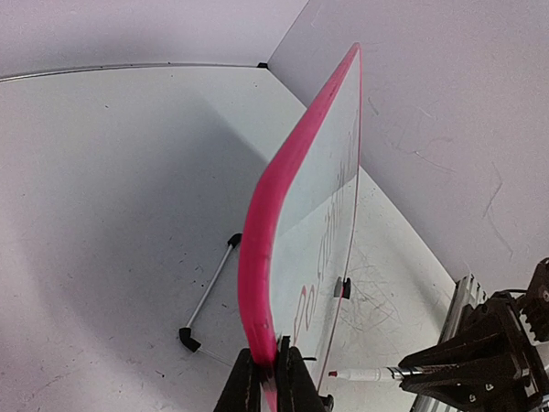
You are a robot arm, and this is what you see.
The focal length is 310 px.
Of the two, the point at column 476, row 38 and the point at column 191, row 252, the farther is the point at column 476, row 38.
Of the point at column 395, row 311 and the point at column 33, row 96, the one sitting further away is the point at column 395, row 311.
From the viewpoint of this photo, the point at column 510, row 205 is 525 millimetres away.
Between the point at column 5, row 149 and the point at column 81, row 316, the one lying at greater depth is the point at column 5, row 149.
